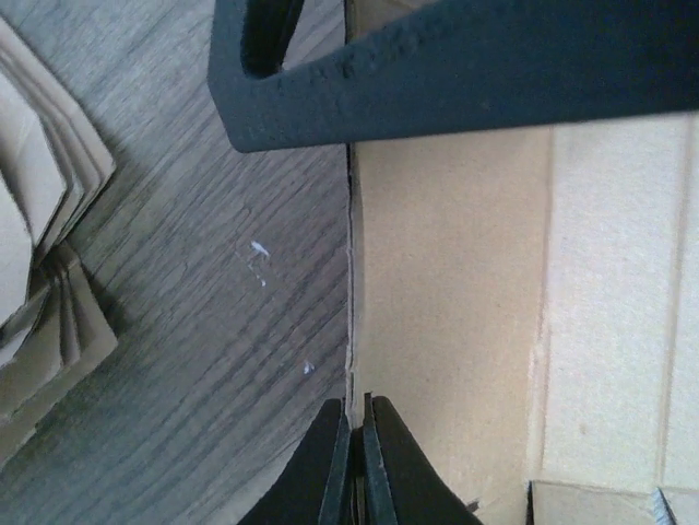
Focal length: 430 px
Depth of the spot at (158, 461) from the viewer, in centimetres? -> I'd say 22 cm.
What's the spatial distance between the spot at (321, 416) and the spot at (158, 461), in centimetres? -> Roughly 18 cm in a straight line.
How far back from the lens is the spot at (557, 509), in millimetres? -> Looks like 179 mm.
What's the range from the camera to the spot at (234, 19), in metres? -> 0.06 m.
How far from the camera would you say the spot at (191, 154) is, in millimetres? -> Somewhere near 229 mm.
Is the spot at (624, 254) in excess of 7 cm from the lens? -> Yes.
